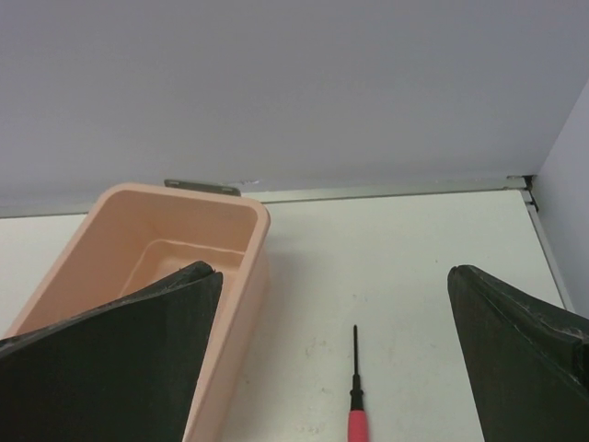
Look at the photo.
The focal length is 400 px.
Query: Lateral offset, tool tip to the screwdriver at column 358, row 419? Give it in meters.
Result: Close to 0.023 m to the right.
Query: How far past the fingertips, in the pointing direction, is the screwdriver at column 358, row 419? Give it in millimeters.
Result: I'd say 32 mm.
